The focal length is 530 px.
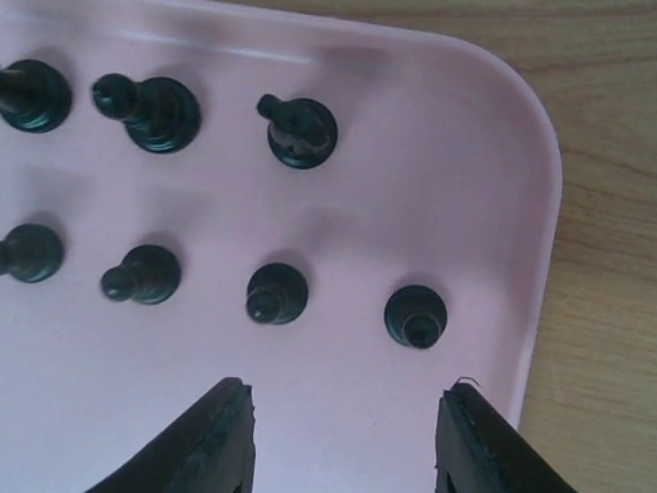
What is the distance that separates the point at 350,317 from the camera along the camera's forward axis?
138 mm

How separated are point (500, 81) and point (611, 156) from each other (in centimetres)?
3.7

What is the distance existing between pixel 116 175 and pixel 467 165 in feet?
0.30

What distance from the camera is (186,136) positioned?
0.13m

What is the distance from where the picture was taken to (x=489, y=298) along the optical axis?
0.14m

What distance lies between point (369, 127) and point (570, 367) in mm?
81

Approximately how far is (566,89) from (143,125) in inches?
4.17

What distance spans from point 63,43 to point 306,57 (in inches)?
2.59

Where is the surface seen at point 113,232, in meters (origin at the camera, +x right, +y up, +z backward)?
(-0.057, 0.004, -0.142)

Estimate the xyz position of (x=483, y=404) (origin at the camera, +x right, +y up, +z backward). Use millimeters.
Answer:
(24, -24, -80)

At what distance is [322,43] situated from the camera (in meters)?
0.13

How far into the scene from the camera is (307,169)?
13.5cm

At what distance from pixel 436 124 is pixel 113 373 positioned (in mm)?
108

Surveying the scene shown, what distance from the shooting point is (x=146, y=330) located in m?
0.14

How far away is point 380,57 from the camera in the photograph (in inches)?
5.07

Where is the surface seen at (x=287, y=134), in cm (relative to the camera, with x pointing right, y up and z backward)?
(-0.9, 2.4, -11.0)

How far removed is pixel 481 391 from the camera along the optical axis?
0.446ft

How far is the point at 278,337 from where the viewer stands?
0.14m
